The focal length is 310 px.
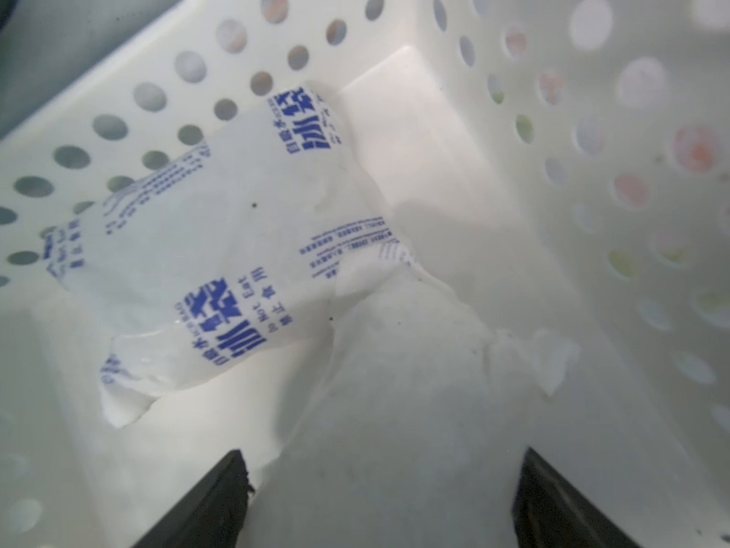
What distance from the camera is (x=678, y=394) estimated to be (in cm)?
8.4

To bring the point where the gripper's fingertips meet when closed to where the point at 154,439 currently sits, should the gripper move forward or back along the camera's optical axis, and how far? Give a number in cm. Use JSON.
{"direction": "forward", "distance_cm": 2.4}

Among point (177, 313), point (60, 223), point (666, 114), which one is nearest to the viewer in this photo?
point (666, 114)

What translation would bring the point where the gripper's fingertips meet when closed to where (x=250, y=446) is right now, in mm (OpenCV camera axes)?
(-44, 5, 18)

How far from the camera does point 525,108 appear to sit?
0.303ft

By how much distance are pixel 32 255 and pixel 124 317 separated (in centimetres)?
5.8

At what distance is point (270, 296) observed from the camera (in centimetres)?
8.3

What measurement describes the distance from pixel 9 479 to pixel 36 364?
36mm

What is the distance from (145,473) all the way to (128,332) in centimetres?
6.6

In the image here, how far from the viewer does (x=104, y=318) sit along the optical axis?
88 millimetres

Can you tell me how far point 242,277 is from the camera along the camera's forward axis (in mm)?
85

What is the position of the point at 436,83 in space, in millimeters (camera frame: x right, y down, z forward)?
(28, -69, 121)

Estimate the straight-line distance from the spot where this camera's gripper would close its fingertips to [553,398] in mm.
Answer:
62

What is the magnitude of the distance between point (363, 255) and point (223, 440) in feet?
0.279

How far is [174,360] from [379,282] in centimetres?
6.1

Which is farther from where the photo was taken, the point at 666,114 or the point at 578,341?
the point at 578,341

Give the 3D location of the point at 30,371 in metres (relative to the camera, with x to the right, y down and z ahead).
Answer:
(-0.123, 0.033, 0.114)

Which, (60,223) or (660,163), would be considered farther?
(60,223)

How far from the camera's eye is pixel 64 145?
0.093 meters

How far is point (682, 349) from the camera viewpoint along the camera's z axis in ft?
0.253

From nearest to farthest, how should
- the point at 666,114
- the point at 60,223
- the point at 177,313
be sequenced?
the point at 666,114
the point at 177,313
the point at 60,223

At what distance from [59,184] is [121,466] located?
97mm

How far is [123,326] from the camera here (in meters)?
0.087

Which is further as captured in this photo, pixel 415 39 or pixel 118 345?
pixel 415 39

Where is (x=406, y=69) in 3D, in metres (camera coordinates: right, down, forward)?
(0.017, -0.075, 0.124)

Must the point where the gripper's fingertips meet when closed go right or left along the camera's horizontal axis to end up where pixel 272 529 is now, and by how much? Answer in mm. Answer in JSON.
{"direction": "left", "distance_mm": 23}

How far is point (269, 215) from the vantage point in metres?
0.091
